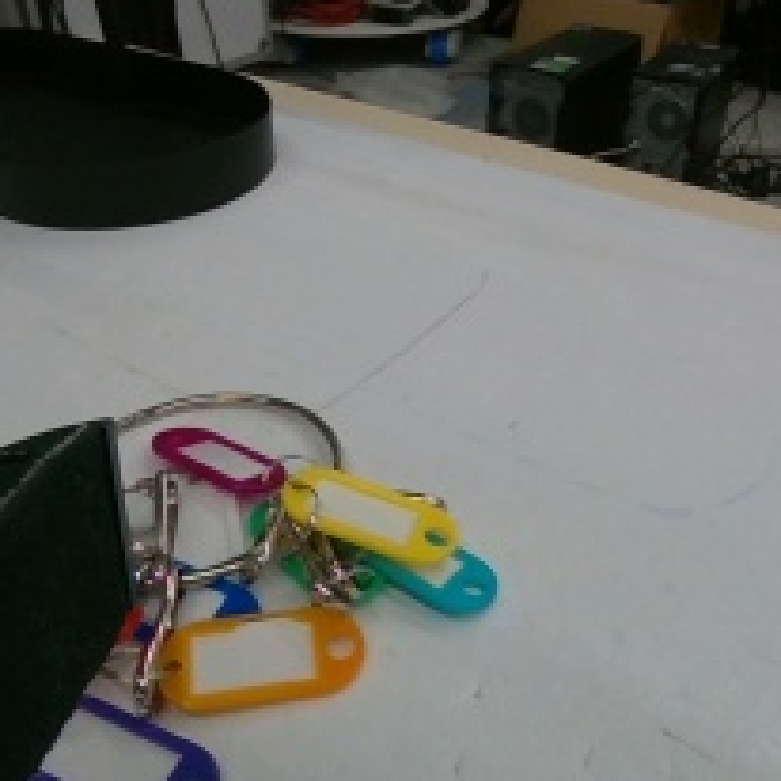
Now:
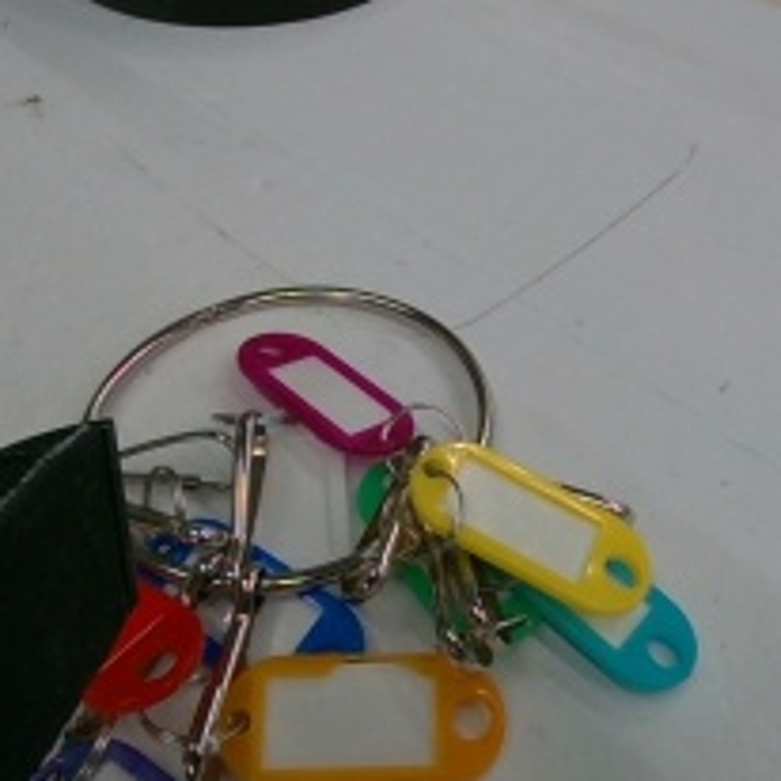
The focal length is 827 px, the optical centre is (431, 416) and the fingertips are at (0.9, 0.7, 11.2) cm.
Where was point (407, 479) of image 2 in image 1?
[281, 498]
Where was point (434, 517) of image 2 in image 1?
[300, 514]
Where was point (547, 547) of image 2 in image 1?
[382, 526]
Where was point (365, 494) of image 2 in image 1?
[254, 522]
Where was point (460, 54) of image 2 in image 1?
[308, 229]
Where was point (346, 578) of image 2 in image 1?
[242, 565]
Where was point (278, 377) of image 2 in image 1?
[183, 452]
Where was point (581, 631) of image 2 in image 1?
[413, 581]
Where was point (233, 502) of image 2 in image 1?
[156, 532]
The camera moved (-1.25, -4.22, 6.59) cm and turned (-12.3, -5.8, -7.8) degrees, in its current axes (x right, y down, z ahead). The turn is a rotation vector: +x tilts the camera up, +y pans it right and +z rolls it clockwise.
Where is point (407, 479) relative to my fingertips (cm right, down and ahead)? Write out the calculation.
In image 1: (281, 498)
Lens distortion: small
Without the rotation = (281, 498) rotated by (12.3, 5.8, 7.8) degrees = (368, 305)
Disparity in y = 305 - 479 = -174 px
Pixels from centre = 305 - 416 = -111 px
Depth = (focal length · move down - pixels from centre · move ahead) / disparity = (827 · (-4.22) - (-111) · 6.59) / (-174) = (-3489.94 - (-731.49)) / (-174) = -2758.45 / (-174) = 15.9 cm
Right of the camera = (x - centre x) · depth / focal length = (407 - 431) · 15.9 / 827 = -0.5 cm
Down from the camera = (y - centre y) · depth / focal length = (479 - 416) · 15.9 / 827 = 1.2 cm
Offset = (right, down, depth) - fingertips = (-0.5, 1.2, 15.9) - (0.9, 0.7, 11.2) = (-1.4, 0.5, 4.7) cm
Between the fingers? no
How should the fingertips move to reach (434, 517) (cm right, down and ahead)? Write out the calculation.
In image 1: (300, 514)
Lens distortion: small
Without the rotation = (300, 514) rotated by (12.3, 5.8, 7.8) degrees = (385, 323)
Disparity in y = 323 - 517 = -194 px
Pixels from centre = 323 - 416 = -93 px
Depth = (focal length · move down - pixels from centre · move ahead) / disparity = (827 · (-4.22) - (-93) · 6.59) / (-194) = (-3489.94 - (-612.87)) / (-194) = -2877.07 / (-194) = 14.8 cm
Right of the camera = (x - centre x) · depth / focal length = (434 - 431) · 14.8 / 827 = 0.1 cm
Down from the camera = (y - centre y) · depth / focal length = (517 - 416) · 14.8 / 827 = 1.8 cm
Offset = (right, down, depth) - fingertips = (0.1, 1.8, 14.8) - (0.9, 0.7, 11.2) = (-0.8, 1.1, 3.6) cm
Between the fingers? no
